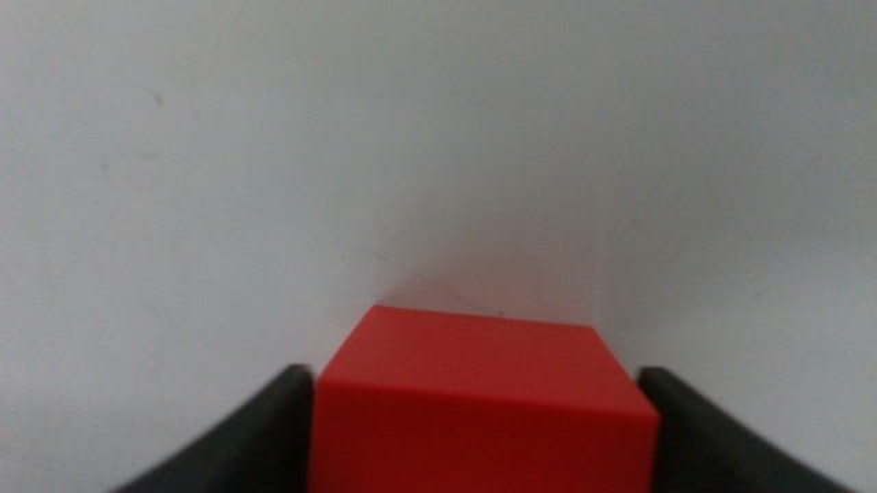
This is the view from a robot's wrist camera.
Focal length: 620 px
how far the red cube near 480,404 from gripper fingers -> 2.7 cm
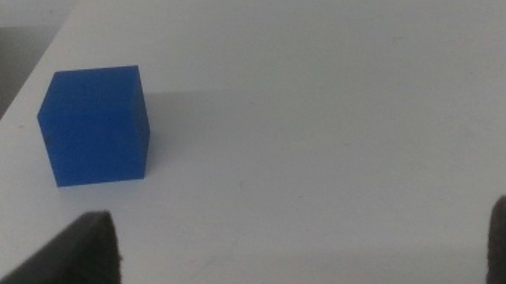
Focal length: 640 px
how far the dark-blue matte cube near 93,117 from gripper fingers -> 26.9 cm
